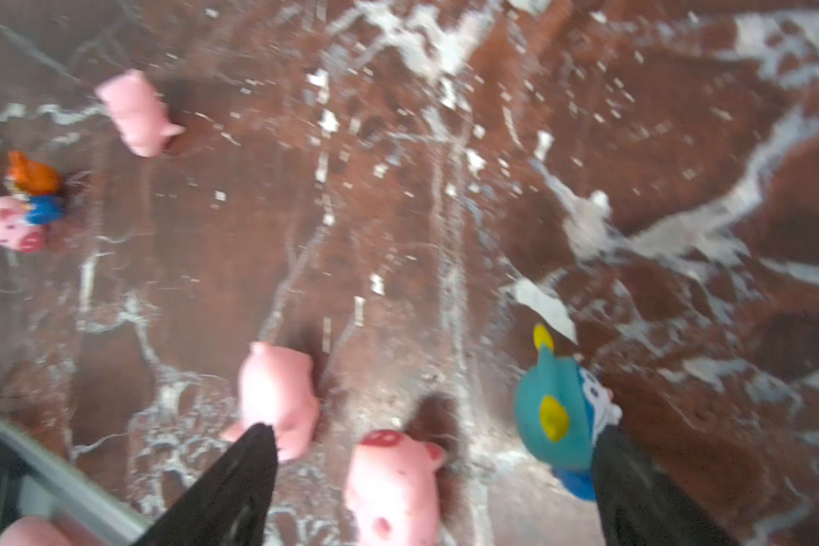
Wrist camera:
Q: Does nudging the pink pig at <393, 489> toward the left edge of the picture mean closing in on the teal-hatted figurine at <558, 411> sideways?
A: no
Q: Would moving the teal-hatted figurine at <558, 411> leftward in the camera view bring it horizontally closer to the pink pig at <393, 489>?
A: yes
